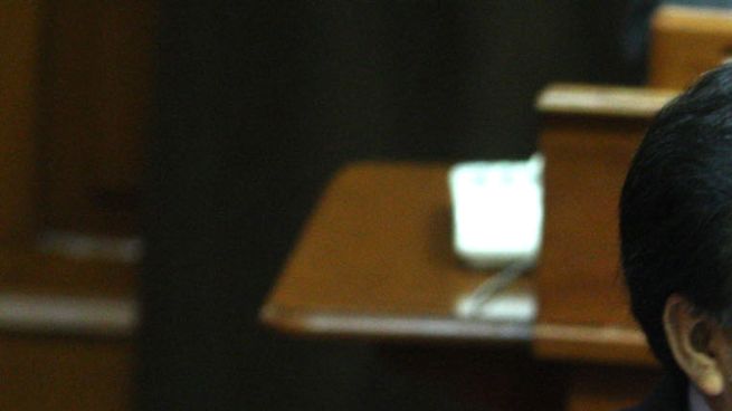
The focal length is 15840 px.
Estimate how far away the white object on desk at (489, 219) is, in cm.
1054.7
